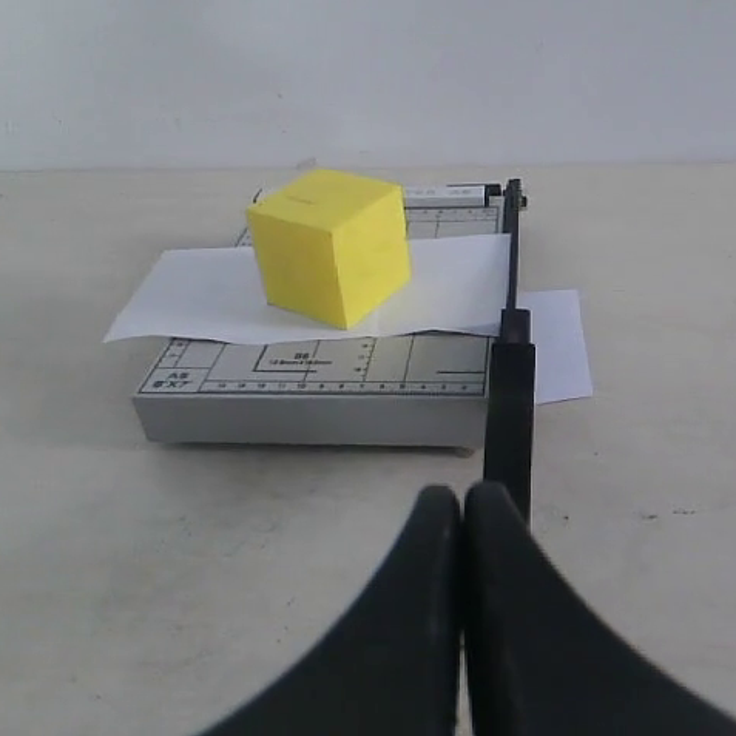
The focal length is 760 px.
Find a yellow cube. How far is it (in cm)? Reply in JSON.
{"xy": [329, 235], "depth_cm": 37.5}
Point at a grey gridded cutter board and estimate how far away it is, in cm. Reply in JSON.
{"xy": [397, 391], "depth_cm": 36.3}
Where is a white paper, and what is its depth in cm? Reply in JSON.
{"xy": [202, 293], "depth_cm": 44.6}
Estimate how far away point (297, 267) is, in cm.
40.1
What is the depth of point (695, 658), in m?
0.285
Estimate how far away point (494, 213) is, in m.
0.510
